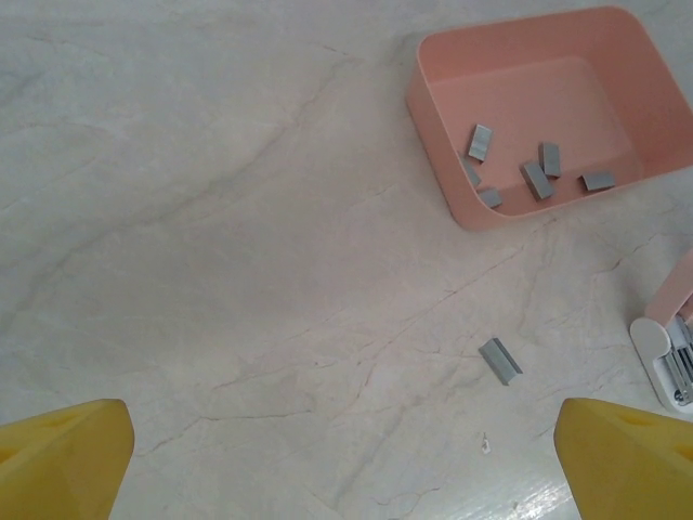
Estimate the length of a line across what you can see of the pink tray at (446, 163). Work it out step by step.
Real size ~ 18.4 cm
Opposite edges: (422, 142), (668, 69)
Apparent size = sqrt((668 - 422)**2 + (142 - 69)**2) = 257 px
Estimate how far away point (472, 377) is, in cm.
25.8
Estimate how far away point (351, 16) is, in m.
0.32
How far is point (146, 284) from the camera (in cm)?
24.1
